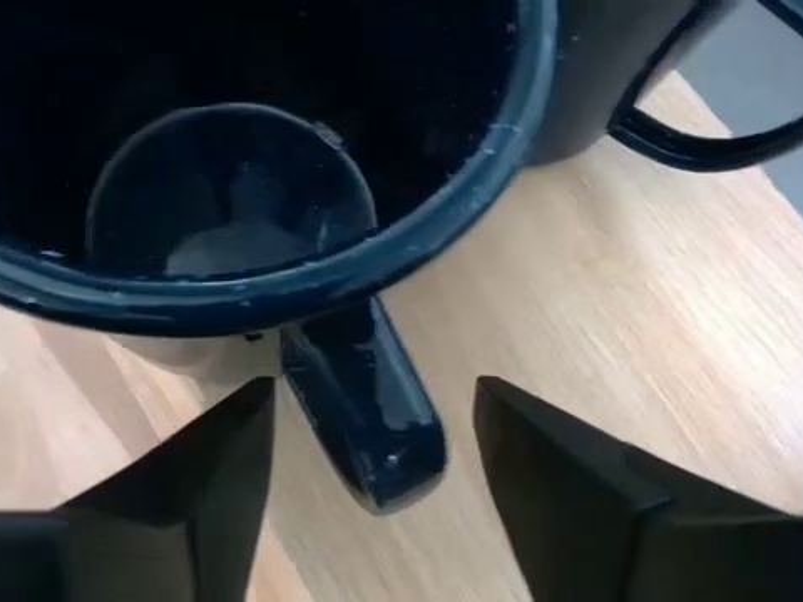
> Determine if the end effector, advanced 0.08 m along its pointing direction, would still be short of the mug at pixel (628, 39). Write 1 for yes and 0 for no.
0
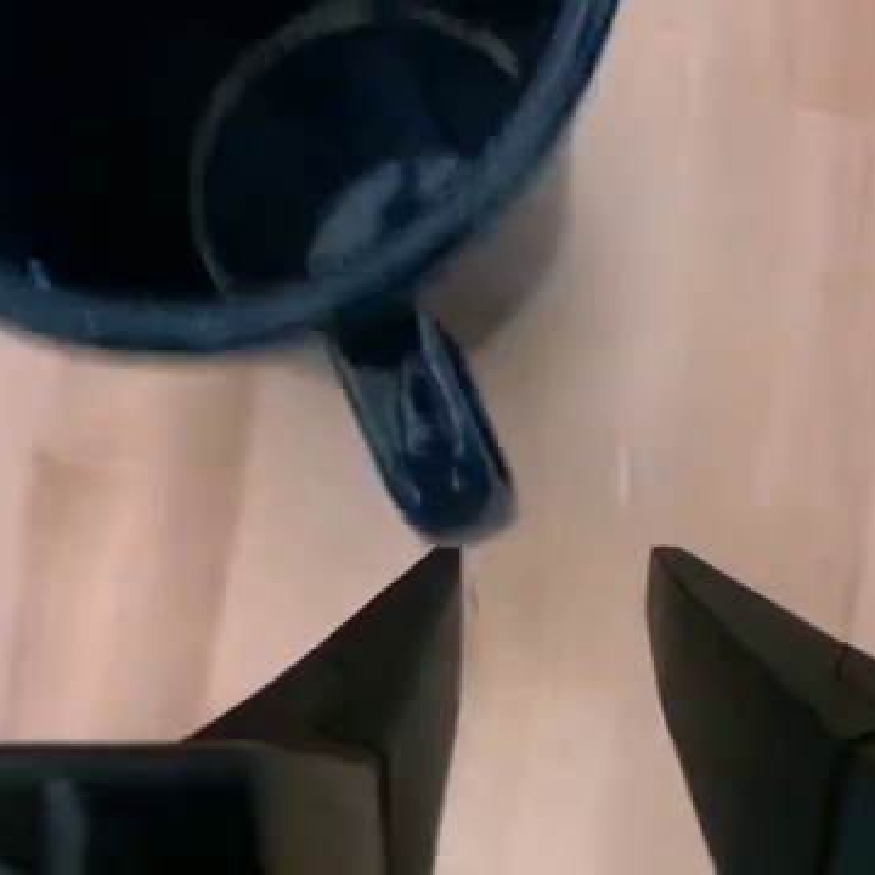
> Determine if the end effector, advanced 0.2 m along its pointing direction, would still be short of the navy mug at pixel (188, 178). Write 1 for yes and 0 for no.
0
